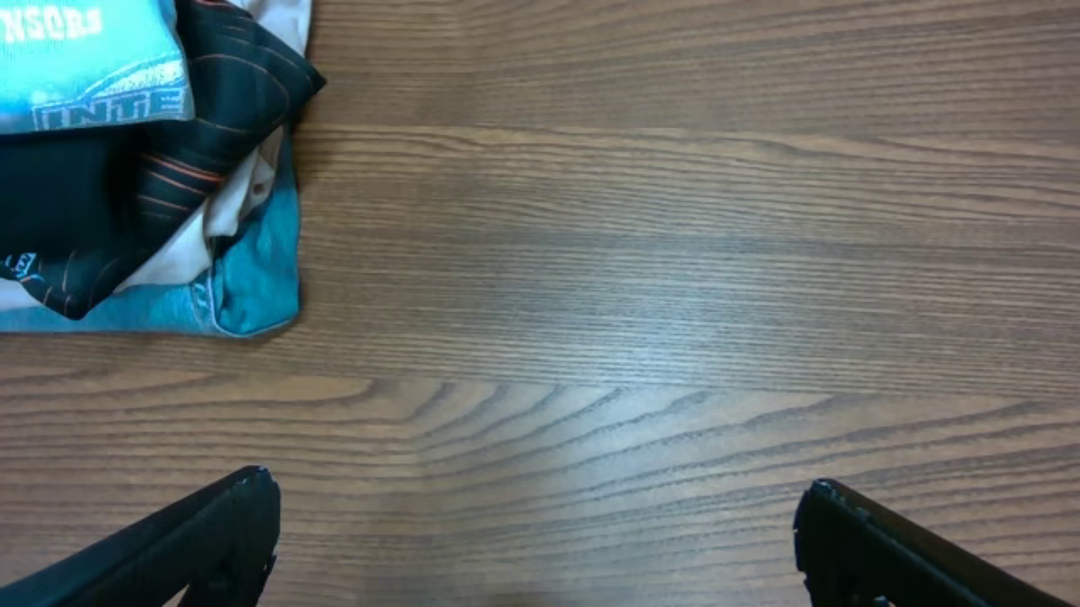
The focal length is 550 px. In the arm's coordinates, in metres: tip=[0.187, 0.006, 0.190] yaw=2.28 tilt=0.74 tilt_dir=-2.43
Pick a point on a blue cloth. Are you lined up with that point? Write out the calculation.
Blue cloth: at (238, 302)
Where the gripper would land if lowered vertically: (536, 477)
Error right in the picture: about -0.157 m
Error up in the picture: about 0.086 m
Picture right, in the arm's axes = (cos(yaw), sin(yaw)) = (cos(2.28), sin(2.28)) = (-0.651, 0.759)
Picture up, in the arm's axes = (-sin(yaw), cos(yaw)) = (-0.759, -0.651)
Move = error right * picture right + error up * picture up = -0.157 * (-0.651, 0.759) + 0.086 * (-0.759, -0.651) = (0.037, -0.175) m
Target = tip + move = (0.187, 0.006) + (0.037, -0.175) = (0.224, -0.169) m
Length of the move = sqrt(0.037^2 + (-0.175)^2) = 0.179 m
Lined up (within 0.02 m)? 0.179 >= 0.02, so no
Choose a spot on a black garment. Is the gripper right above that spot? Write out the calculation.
Black garment: at (159, 166)
Where the gripper would land if lowered vertically: (536, 477)
Error right in the picture: about -0.166 m
Error up in the picture: about 0.129 m
Picture right, in the arm's axes = (cos(yaw), sin(yaw)) = (cos(2.28), sin(2.28)) = (-0.651, 0.759)
Picture up, in the arm's axes = (-sin(yaw), cos(yaw)) = (-0.759, -0.651)
Move = error right * picture right + error up * picture up = -0.166 * (-0.651, 0.759) + 0.129 * (-0.759, -0.651) = (0.010, -0.210) m
Target = tip + move = (0.187, 0.006) + (0.010, -0.210) = (0.197, -0.204) m
Length of the move = sqrt(0.010^2 + (-0.210)^2) = 0.210 m
Lined up (within 0.02 m)? 0.210 >= 0.02, so no
